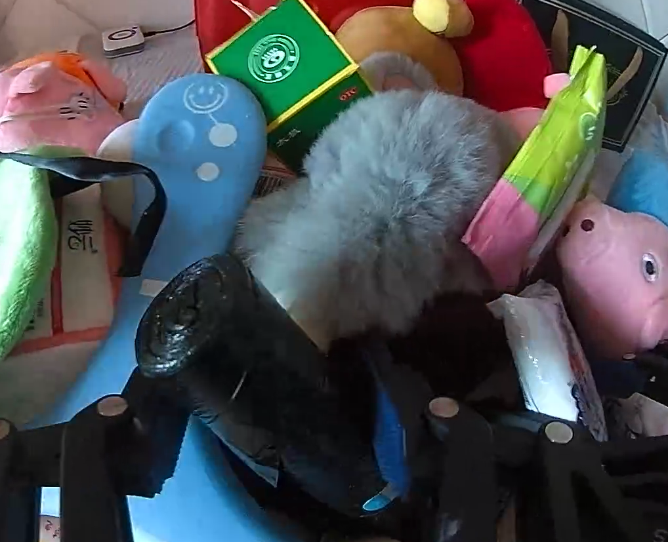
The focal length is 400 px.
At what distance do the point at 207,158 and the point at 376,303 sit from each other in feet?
0.255

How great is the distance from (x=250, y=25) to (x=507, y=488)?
0.176 m

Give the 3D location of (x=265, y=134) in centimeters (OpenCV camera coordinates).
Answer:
(-2.6, -5.2, 14.6)

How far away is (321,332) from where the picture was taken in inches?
4.62

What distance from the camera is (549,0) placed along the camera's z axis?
299 mm

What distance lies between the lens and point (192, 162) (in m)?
0.134

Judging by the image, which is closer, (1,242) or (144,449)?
(144,449)

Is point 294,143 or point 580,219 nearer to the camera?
point 294,143

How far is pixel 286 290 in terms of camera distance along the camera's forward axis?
0.117 m

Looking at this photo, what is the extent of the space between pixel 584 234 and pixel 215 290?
0.610 feet

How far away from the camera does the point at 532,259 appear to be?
0.154 meters

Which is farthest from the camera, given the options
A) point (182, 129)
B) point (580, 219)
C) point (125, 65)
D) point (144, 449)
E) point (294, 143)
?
point (125, 65)

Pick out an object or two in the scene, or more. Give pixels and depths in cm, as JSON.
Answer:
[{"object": "black roll", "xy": [249, 362], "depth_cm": 8.4}, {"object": "blue board", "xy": [197, 151], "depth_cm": 13.4}]

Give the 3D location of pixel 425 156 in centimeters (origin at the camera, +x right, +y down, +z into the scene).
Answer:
(3.1, -3.7, 12.7)

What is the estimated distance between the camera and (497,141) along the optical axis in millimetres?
132

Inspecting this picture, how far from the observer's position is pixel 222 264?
8.9cm

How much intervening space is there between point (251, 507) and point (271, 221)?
0.309 feet

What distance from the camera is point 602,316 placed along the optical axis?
18.2 centimetres
